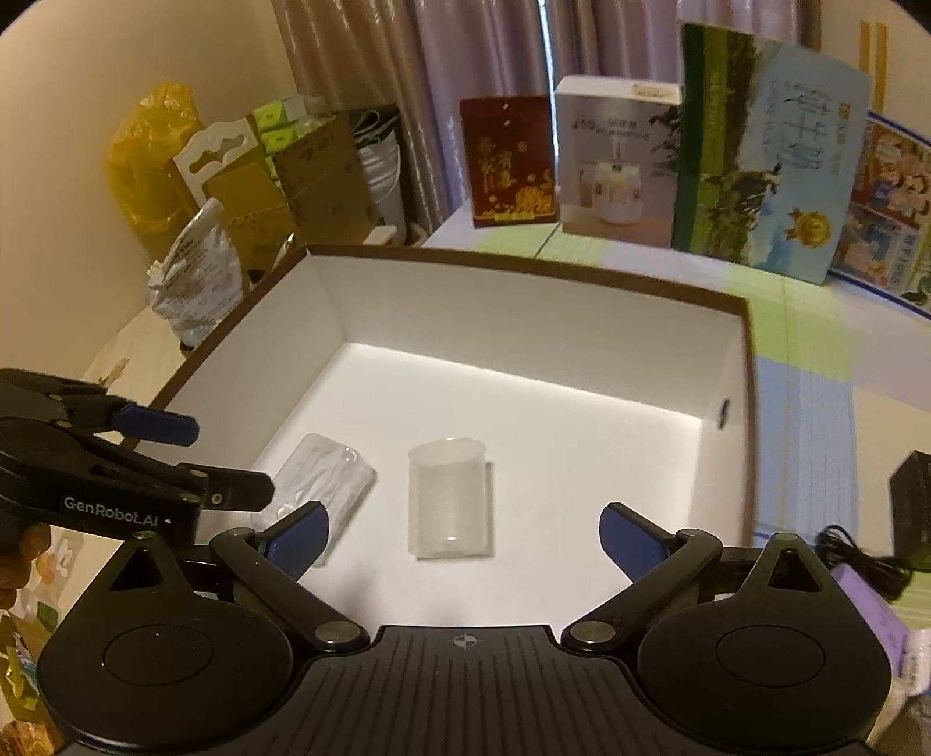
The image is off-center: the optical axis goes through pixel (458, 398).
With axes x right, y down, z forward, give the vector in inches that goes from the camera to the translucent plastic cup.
(-0.4, 3.0, 10.8)

